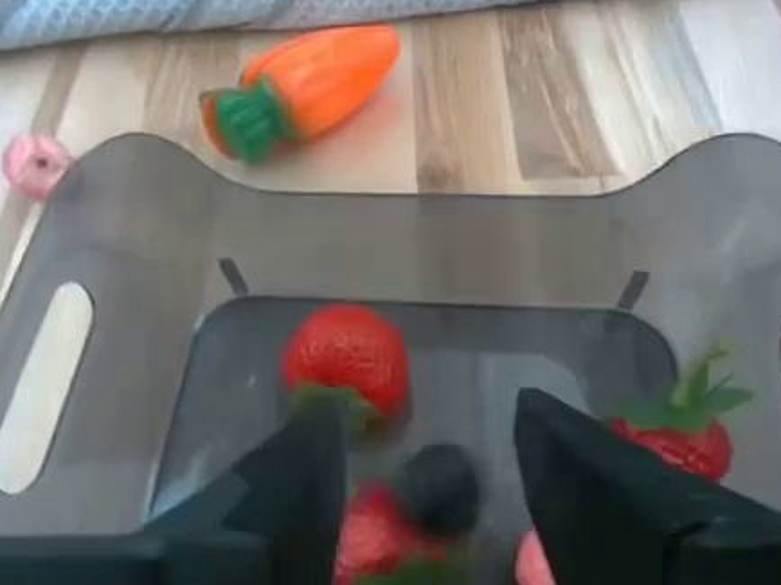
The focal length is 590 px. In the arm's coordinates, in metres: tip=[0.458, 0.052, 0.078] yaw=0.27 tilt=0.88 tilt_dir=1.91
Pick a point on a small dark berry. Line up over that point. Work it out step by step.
Small dark berry: at (439, 488)
Where the gripper would land: (433, 504)
Offset right in the image ≈ 0.002 m
Offset up in the image ≈ 0.005 m
Image right, in the arm's axes = (cos(yaw), sin(yaw)) = (cos(0.27), sin(0.27)) = (0.964, 0.267)
Image up, in the arm's axes = (-sin(yaw), cos(yaw)) = (-0.267, 0.964)
Move = offset right × image right + offset up × image up = 0.002 × (0.964, 0.267) + 0.005 × (-0.267, 0.964) = (0.001, 0.005) m
New position = tip + move = (0.458, 0.052) + (0.001, 0.005) = (0.459, 0.057) m
Length of the move = √(0.001² + 0.005²) = 0.005 m
Lined up already (within 0.02 m)? 0.005 < 0.02, so yes
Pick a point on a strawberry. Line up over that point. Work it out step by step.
Strawberry: at (344, 359)
Where the gripper would land: (433, 504)
Offset right in the image ≈ -0.025 m
Offset up in the image ≈ 0.035 m
Image right, in the arm's axes = (cos(yaw), sin(yaw)) = (cos(0.27), sin(0.27)) = (0.964, 0.267)
Image up, in the arm's axes = (-sin(yaw), cos(yaw)) = (-0.267, 0.964)
Move = offset right × image right + offset up × image up = -0.025 × (0.964, 0.267) + 0.035 × (-0.267, 0.964) = (-0.033, 0.027) m
New position = tip + move = (0.458, 0.052) + (-0.033, 0.027) = (0.425, 0.079) m
Length of the move = √((-0.033)² + 0.027²) = 0.043 m
Lined up already (within 0.02 m)? 0.043 ≥ 0.02, so no
